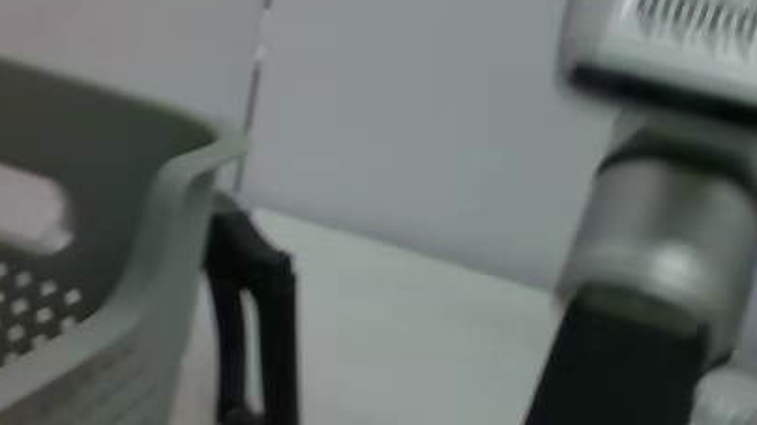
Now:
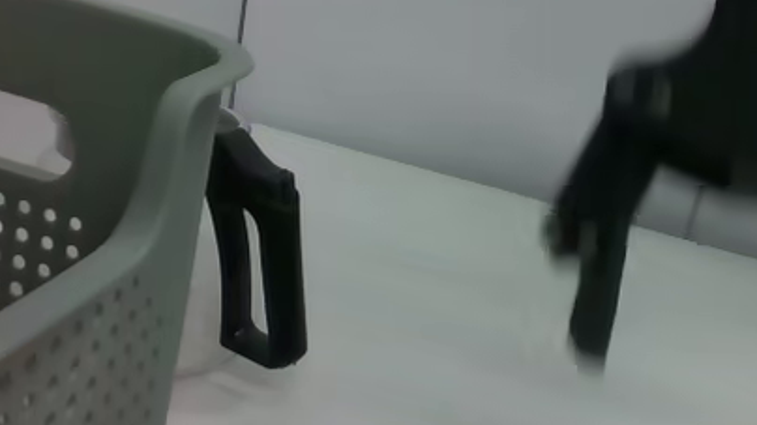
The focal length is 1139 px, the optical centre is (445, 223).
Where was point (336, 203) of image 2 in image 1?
[335, 285]
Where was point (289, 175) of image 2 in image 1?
[286, 257]
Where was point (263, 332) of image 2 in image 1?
[258, 411]
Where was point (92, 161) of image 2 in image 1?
[91, 237]
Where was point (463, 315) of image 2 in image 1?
[457, 399]
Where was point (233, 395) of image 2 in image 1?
out of view
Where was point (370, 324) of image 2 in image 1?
[363, 406]
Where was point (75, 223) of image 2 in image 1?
[74, 295]
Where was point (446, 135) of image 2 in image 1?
[447, 221]
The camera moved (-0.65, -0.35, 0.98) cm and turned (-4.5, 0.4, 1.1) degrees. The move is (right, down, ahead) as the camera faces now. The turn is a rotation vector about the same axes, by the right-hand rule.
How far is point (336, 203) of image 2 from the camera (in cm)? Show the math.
In image 1: (335, 285)
Lens distortion: small
Corrected for the turn = (335, 285) rotated by (4.5, -0.4, -1.1) degrees = (327, 198)
Shift in x = 327 - 336 = -9 px, too small to triangulate
Depth ≈ 81.3 cm
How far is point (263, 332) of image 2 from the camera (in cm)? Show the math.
In image 1: (258, 411)
Lens distortion: small
Corrected for the turn = (258, 411) rotated by (4.5, -0.4, -1.1) degrees = (254, 324)
Shift in x = 254 - 263 = -9 px, too small to triangulate
Depth ≈ 54.4 cm
